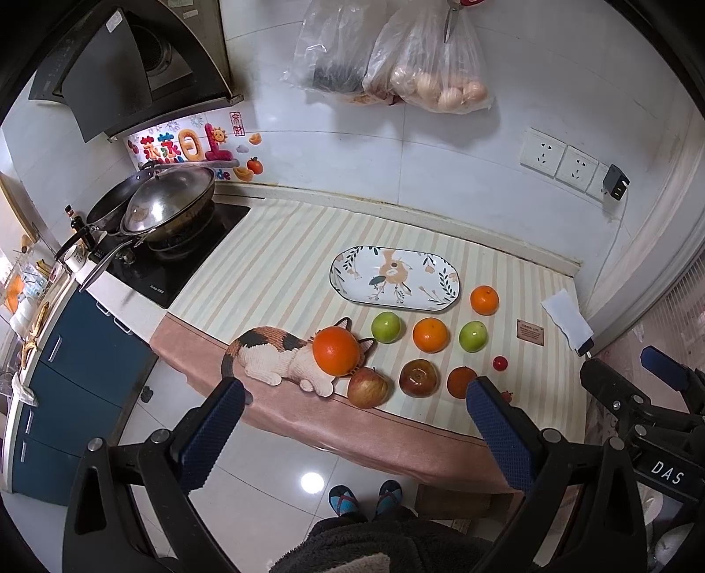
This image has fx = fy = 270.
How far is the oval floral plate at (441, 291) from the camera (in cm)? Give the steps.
True span ≈ 27.2 cm
Opposite edges: (329, 271), (460, 286)
Apparent span = √((460 − 329)² + (286 − 271)²) = 132 px
Distance from the camera = focal length × true span ÷ apparent span = 270 × 27.2 ÷ 132 = 55.6 cm
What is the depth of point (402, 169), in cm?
59.7
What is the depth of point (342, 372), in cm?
39.3
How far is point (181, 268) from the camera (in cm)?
57.3
